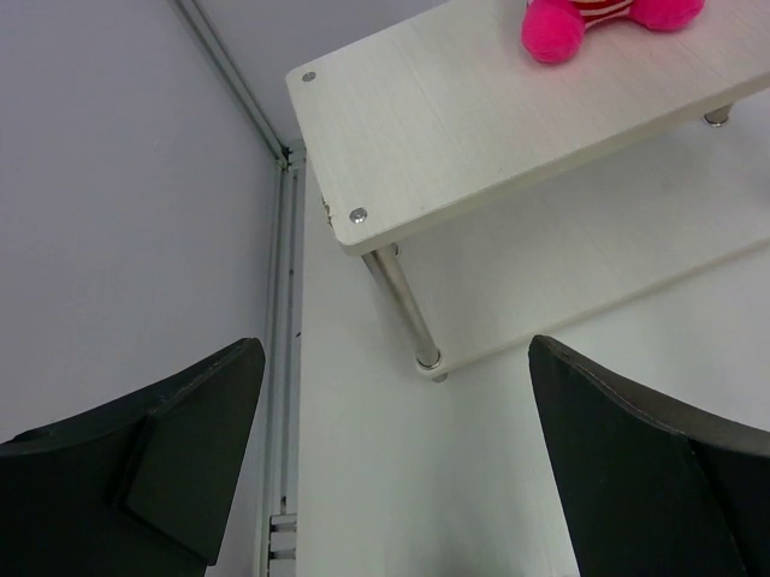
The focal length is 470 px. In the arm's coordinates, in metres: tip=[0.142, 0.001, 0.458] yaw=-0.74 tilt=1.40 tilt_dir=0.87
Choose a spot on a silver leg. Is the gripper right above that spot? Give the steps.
Silver leg: pixel (383, 265)
Spot straight below the gripper: (489, 499)
Offset right in the picture ≈ -0.046 m
Offset up in the picture ≈ 0.133 m
Picture right, in the arm's axes = (cos(yaw), sin(yaw)) = (cos(-0.74), sin(-0.74)) = (0.738, -0.674)
Picture up, in the arm's axes = (-sin(yaw), cos(yaw)) = (0.674, 0.738)
Move = offset right × picture right + offset up × picture up = -0.046 × (0.738, -0.674) + 0.133 × (0.674, 0.738) = (0.056, 0.129) m
Goal = tip + move = (0.142, 0.001) + (0.056, 0.129) = (0.198, 0.130) m
Distance to move = √(0.056² + 0.129²) = 0.141 m
Lined up (within 0.02 m)? 0.141 ≥ 0.02, so no
